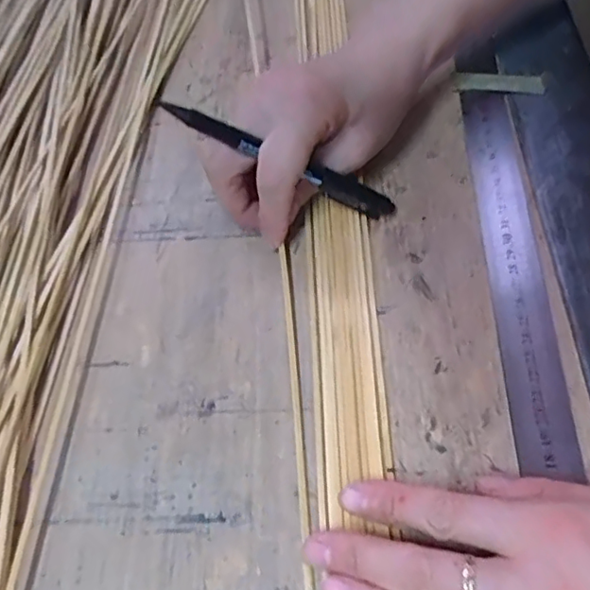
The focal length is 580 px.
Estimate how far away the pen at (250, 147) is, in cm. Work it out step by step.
Edges: (163, 100), (392, 214)
Physical size across the view ≈ 13.1 cm
Size in the image = √((392 − 163)² + (214 − 100)²) = 256 px
Depth = focal length × physical size ÷ size in the image = 580 × 13.1 ÷ 256 = 29.7 cm
